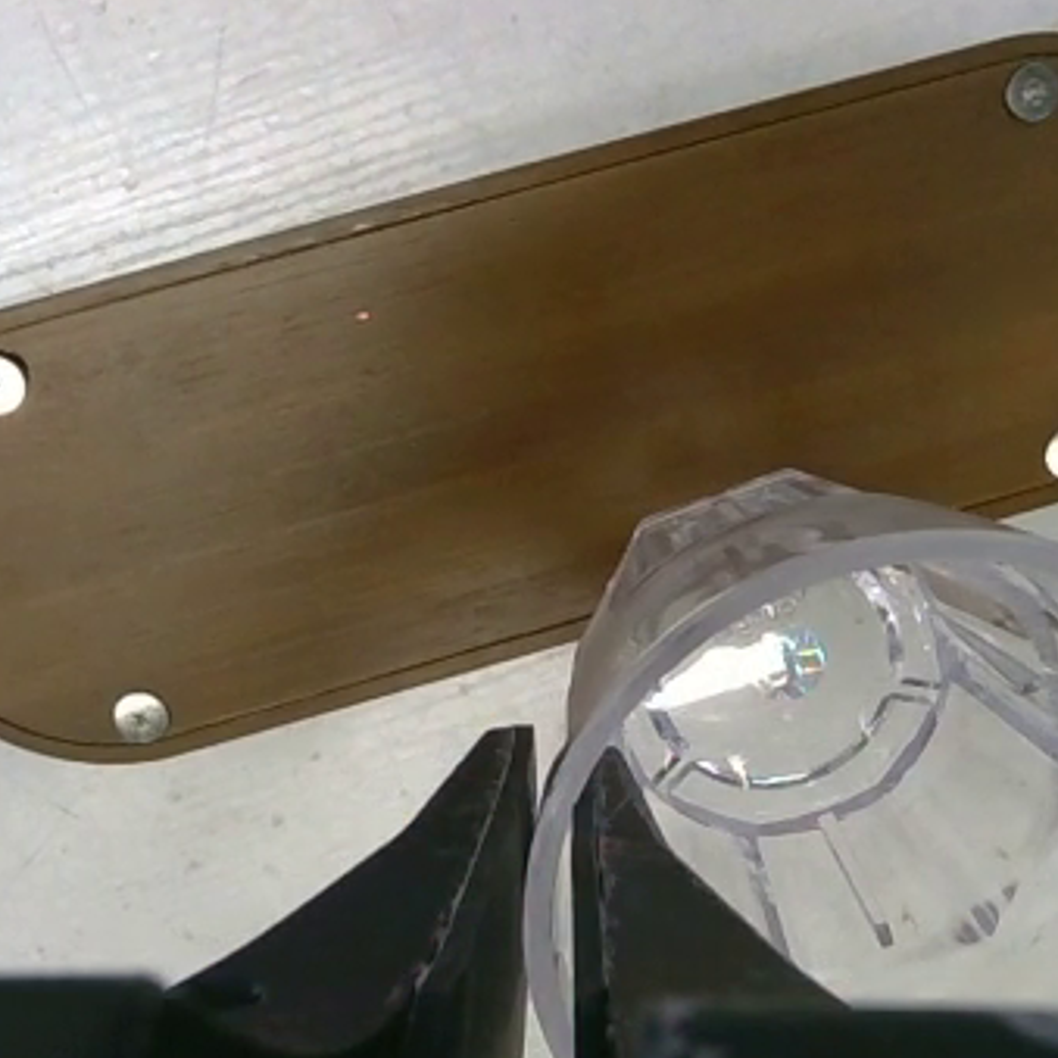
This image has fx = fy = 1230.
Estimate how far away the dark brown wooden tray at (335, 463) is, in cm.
25.9
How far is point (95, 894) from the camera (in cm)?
31.0
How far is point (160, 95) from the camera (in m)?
0.259
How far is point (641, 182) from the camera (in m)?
0.250
